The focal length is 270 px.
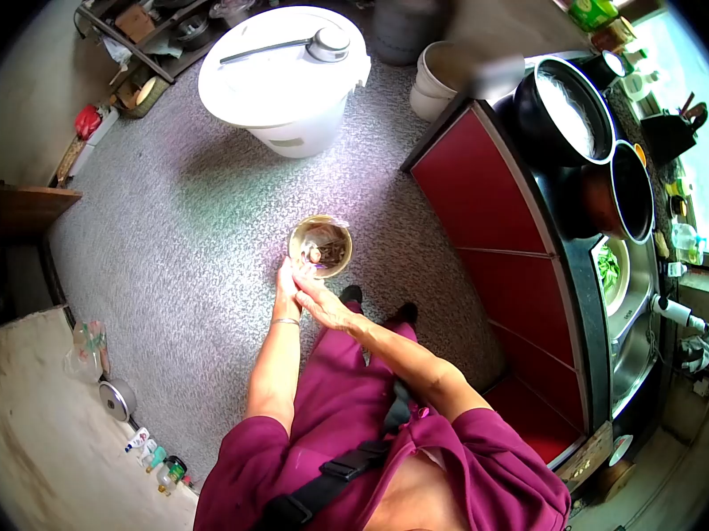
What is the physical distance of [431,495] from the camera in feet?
0.524

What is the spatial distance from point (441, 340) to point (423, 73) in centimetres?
124.4

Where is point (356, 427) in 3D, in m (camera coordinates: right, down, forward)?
(0.002, 0.201, 0.293)

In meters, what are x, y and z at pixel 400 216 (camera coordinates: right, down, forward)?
(0.214, -0.233, 1.247)

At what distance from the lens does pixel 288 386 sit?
38.8 cm

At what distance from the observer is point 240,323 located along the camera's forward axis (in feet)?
4.216

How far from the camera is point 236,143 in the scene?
1204mm

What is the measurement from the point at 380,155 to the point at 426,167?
30.9 cm

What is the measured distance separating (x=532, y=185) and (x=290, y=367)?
610mm

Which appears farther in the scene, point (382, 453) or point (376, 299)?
point (376, 299)

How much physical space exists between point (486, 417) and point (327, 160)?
4.020ft

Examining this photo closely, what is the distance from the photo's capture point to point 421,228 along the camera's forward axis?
4.137 feet

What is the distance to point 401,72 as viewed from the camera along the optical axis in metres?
1.176

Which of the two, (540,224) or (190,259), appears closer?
(540,224)

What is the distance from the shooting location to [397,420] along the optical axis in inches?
11.82

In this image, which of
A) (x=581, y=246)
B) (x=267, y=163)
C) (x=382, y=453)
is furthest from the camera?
(x=267, y=163)

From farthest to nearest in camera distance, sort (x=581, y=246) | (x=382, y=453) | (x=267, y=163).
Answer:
(x=267, y=163) > (x=581, y=246) > (x=382, y=453)

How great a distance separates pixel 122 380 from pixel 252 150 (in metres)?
1.801

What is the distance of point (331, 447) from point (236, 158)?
1.343 metres

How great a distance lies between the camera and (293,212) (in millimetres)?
1240

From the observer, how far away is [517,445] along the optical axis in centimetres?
19.9

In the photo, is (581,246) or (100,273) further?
(100,273)

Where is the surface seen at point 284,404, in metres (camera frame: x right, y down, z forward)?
(-0.106, 0.206, 0.357)
